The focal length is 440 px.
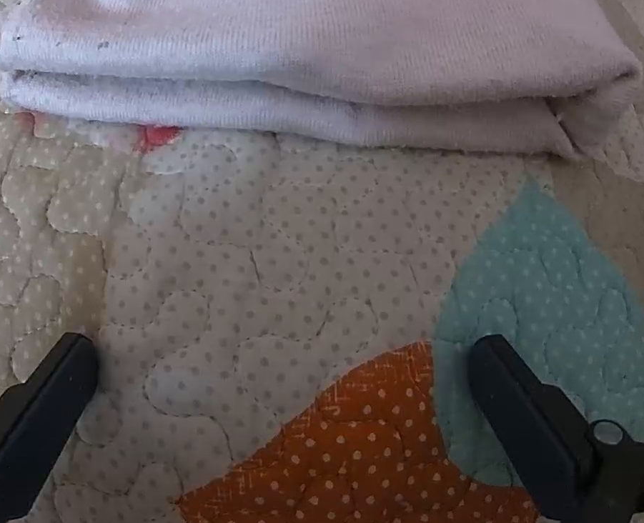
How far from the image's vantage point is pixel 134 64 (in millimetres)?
105

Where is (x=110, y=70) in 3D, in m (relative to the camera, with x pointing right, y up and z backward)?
(-0.060, 0.054, -0.106)

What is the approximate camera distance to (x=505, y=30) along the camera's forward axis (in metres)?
0.109

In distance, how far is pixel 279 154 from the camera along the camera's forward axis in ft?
0.440

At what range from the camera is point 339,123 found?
129mm

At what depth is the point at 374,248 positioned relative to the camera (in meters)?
0.123

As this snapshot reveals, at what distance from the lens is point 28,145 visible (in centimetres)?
12.5

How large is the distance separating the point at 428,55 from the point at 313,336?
3.29 inches

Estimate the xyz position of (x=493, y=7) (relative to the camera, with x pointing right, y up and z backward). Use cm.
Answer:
(5.4, 7.5, -11.1)

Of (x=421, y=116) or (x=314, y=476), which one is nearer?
(x=314, y=476)

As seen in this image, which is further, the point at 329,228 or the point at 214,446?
the point at 329,228

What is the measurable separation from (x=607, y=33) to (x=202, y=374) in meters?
0.156

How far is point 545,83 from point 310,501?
127mm

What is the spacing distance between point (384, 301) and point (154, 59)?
9.1 cm

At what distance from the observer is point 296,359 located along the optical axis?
0.359 feet

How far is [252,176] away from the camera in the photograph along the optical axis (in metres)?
0.129
